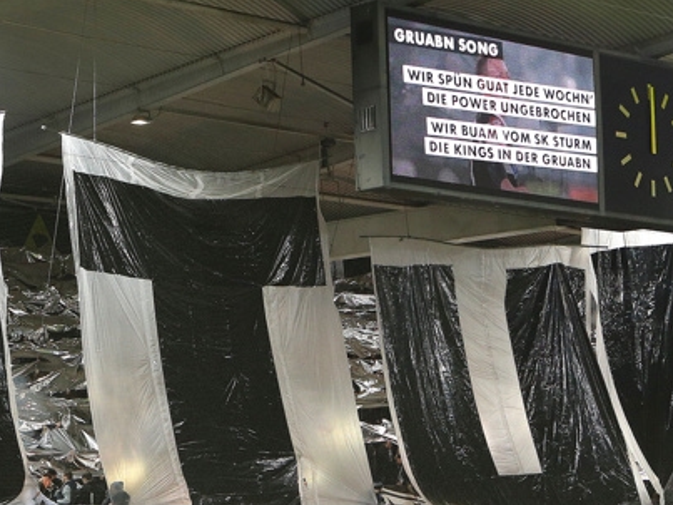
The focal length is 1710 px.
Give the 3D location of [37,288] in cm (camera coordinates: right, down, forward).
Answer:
(-517, 62, 2941)

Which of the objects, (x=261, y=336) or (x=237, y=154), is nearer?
(x=261, y=336)

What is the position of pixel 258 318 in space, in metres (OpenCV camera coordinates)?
(-0.97, 0.82, 21.10)

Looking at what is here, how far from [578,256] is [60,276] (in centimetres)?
939

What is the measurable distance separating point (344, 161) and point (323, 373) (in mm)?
7409

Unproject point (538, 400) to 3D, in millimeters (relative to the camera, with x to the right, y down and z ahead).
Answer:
(2946, 2157, 24979)

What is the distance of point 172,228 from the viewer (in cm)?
2049

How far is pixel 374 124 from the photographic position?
64.1 feet

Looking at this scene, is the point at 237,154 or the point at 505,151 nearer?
the point at 505,151

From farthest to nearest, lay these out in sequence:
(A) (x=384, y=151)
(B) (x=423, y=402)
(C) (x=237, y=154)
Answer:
(C) (x=237, y=154) → (B) (x=423, y=402) → (A) (x=384, y=151)

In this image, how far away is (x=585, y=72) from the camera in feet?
70.9

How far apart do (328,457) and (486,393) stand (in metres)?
3.91

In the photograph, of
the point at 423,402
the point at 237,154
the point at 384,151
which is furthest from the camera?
the point at 237,154

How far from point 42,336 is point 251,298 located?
331 inches

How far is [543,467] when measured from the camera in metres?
24.4

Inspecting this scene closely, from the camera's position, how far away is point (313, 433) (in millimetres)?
21201

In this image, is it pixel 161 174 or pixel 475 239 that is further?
pixel 475 239

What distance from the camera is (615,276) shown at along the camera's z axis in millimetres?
26200

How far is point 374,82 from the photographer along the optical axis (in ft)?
64.8

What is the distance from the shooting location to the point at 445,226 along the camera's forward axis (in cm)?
2837

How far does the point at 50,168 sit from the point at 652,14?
36.7ft

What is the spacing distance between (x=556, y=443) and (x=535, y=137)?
582cm

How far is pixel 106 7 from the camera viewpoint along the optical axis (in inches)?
822
